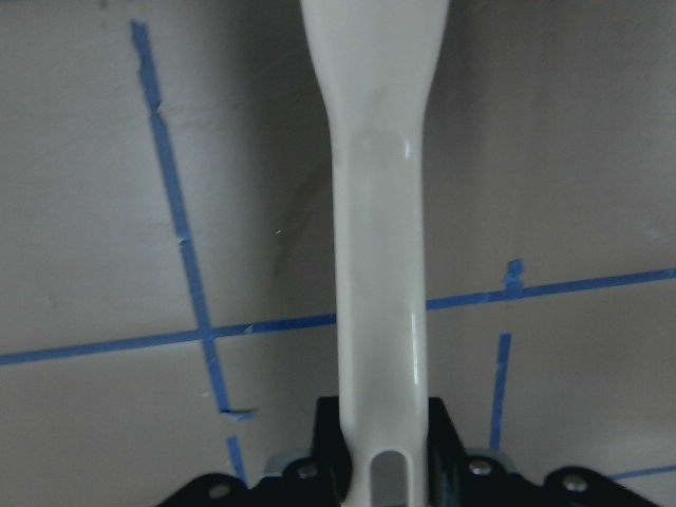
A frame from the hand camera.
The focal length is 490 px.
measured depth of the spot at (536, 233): 37 cm
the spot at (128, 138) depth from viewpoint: 31 cm
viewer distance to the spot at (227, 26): 28 cm
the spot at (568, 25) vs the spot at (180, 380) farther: The spot at (180, 380)
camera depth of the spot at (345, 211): 13 cm
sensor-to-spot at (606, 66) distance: 31 cm
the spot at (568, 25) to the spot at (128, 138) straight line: 28 cm
